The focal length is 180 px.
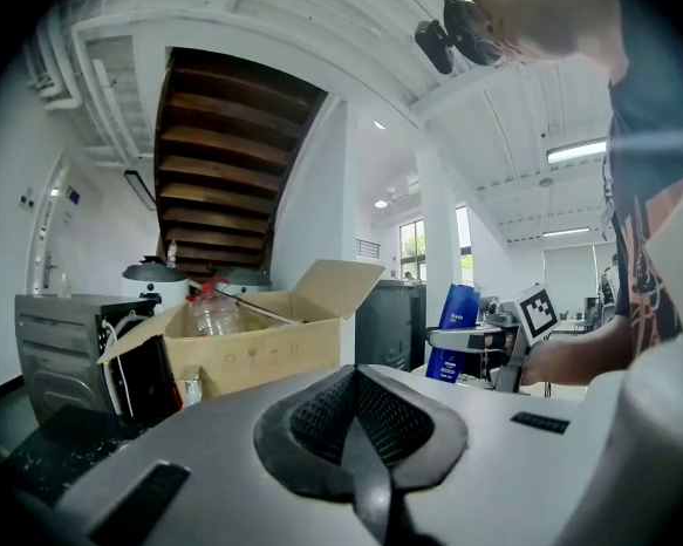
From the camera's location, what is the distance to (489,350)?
0.182 metres

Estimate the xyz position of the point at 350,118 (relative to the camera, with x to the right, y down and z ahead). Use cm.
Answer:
(5.1, -113.9, 106.8)

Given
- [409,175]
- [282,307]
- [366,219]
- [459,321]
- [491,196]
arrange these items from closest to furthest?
1. [459,321]
2. [282,307]
3. [491,196]
4. [409,175]
5. [366,219]

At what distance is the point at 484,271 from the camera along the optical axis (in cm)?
482.6

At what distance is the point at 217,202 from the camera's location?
1561mm

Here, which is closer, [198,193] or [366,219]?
[198,193]

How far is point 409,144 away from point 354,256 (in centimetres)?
141.4

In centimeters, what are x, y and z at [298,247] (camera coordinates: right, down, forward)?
(-38.2, -22.2, 153.5)

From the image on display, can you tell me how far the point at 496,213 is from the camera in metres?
2.937

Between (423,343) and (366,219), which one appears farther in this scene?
(366,219)

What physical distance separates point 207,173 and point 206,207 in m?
0.480

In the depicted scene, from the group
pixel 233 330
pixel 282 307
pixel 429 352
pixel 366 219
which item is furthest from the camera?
pixel 366 219

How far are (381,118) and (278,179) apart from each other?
1147mm

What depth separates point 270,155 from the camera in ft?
4.701

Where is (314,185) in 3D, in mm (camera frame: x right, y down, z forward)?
(-226, -715, 1365)

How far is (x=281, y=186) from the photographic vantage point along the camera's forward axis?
1709 mm

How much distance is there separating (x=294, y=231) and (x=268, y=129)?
3.128 ft

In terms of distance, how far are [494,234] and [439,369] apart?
493.0 centimetres

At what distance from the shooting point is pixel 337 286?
2.548 feet

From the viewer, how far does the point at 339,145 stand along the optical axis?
1.085 metres

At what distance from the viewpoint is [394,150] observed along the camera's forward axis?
111.60 inches

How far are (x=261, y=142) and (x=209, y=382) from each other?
1.846m

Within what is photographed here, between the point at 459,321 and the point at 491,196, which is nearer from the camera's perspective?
the point at 459,321
